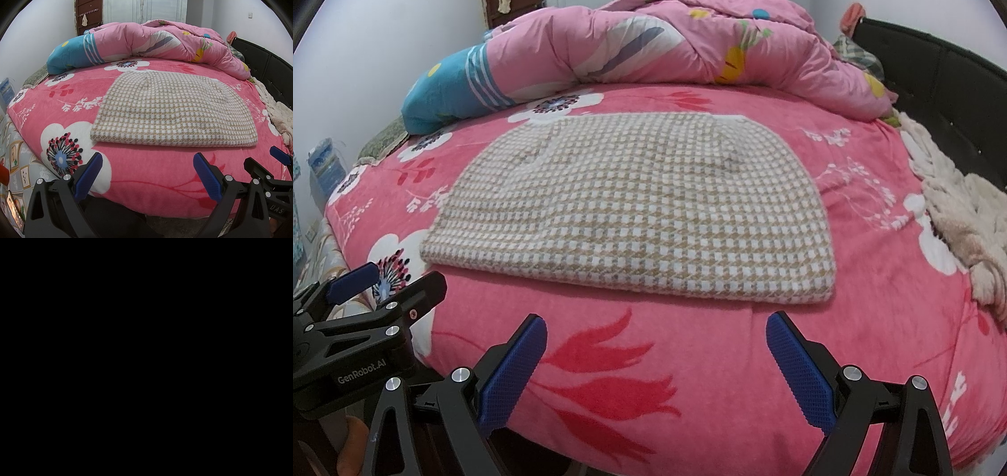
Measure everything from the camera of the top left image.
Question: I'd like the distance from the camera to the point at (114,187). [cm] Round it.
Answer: From where the picture was taken, the point at (114,187) is about 18 cm away.

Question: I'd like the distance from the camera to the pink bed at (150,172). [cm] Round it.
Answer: From where the picture was taken, the pink bed at (150,172) is about 19 cm away.

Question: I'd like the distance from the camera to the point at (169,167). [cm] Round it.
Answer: From where the picture was taken, the point at (169,167) is about 20 cm away.

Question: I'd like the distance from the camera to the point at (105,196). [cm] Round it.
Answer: From where the picture was taken, the point at (105,196) is about 18 cm away.

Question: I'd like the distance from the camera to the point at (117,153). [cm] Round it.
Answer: From where the picture was taken, the point at (117,153) is about 21 cm away.

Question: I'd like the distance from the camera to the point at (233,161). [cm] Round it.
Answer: From where the picture was taken, the point at (233,161) is about 19 cm away.

